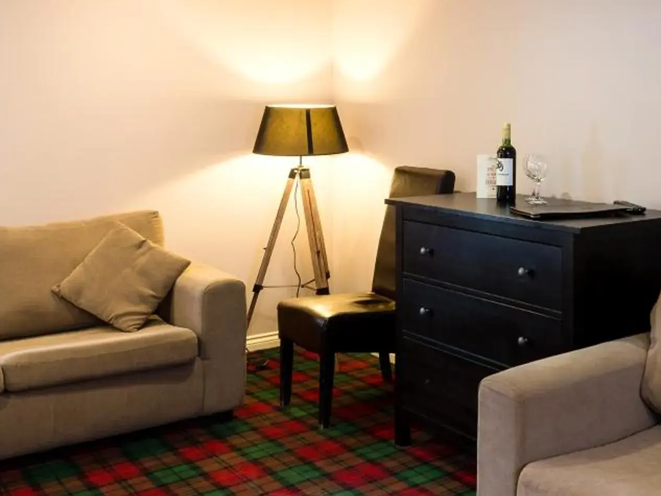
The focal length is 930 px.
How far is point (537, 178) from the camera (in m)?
3.98
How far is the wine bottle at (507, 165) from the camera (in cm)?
385.7
